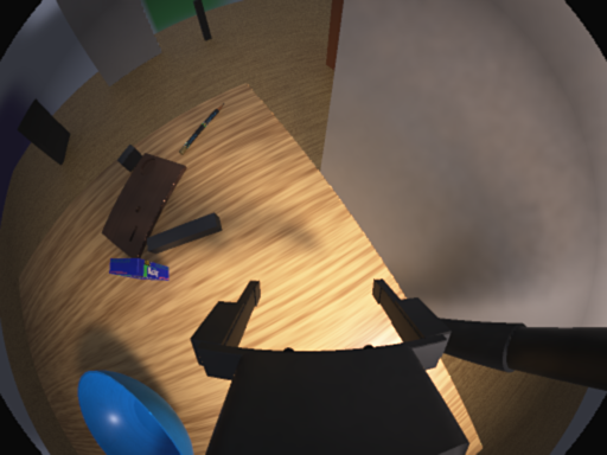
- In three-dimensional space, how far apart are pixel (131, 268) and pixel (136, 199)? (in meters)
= 0.149
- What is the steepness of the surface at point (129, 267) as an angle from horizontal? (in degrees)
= 0
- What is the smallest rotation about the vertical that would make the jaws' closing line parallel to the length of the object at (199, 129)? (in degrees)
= 64
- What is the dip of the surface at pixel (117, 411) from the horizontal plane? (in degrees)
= 46
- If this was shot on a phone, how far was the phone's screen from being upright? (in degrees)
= 73
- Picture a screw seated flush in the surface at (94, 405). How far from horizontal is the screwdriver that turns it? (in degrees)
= 20
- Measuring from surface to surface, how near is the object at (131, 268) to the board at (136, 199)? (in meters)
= 0.010
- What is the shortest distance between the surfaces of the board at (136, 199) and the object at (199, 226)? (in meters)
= 0.014
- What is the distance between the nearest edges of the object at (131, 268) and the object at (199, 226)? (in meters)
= 0.018
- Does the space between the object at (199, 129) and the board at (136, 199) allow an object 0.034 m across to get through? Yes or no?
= No
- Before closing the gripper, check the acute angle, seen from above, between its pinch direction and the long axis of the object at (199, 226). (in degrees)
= 19
